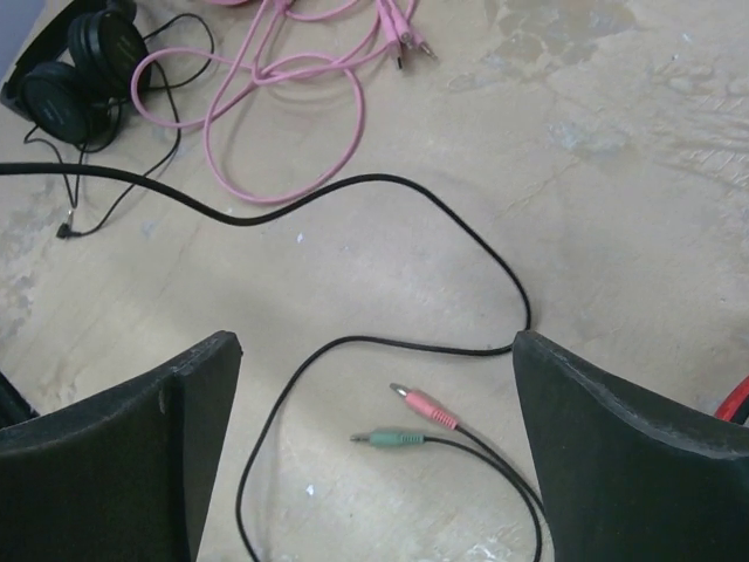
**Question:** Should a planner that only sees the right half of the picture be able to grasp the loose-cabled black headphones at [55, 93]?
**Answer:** No.

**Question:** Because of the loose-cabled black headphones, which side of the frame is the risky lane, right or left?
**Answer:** Left.

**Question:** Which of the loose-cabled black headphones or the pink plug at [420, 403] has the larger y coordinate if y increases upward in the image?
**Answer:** The loose-cabled black headphones.

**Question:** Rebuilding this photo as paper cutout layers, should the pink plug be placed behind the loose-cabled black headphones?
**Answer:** No.

